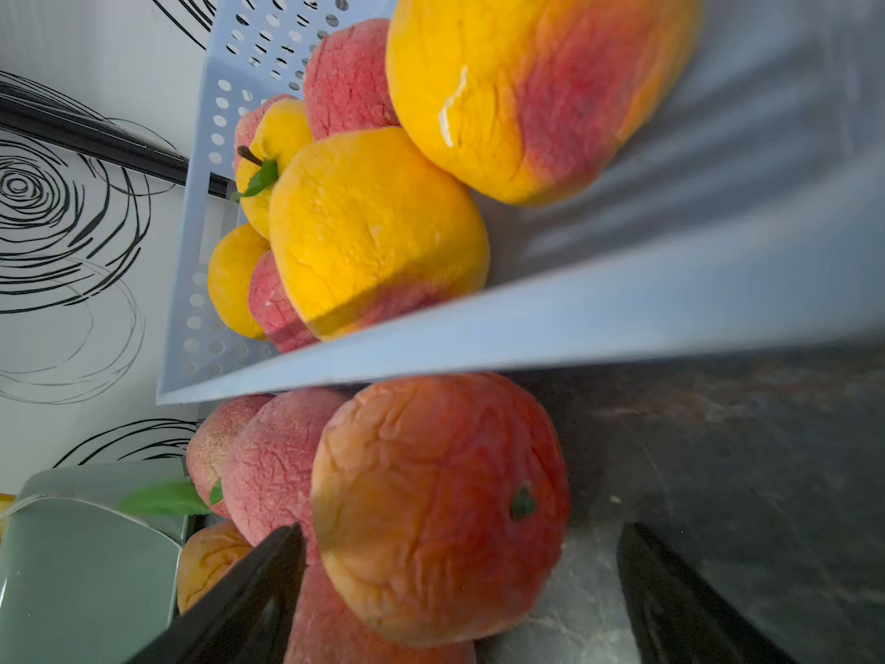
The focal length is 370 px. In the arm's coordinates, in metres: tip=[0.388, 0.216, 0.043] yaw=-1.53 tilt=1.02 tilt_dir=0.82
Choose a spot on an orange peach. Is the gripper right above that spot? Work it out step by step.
Orange peach: at (436, 488)
Spot straight below the gripper: (464, 541)
Gap right in the picture ≈ 0.016 m, ignoring height (the point only appears left of the landing spot because of the viewpoint)
Gap up in the picture ≈ 0.017 m
Picture right, in the arm's axes = (cos(yaw), sin(yaw)) = (cos(-1.53), sin(-1.53)) = (0.041, -0.999)
Picture up, in the arm's axes = (-sin(yaw), cos(yaw)) = (0.999, 0.041)
Move = gap right · picture right + gap up · picture up = 0.016 · (0.041, -0.999) + 0.017 · (0.999, 0.041) = (0.018, -0.015) m
Target = tip + move = (0.388, 0.216) + (0.018, -0.015) = (0.406, 0.201) m
Distance to move = √(0.018² + (-0.015)²) = 0.023 m
Lined up (within 0.02 m)? 0.023 ≥ 0.02, so no
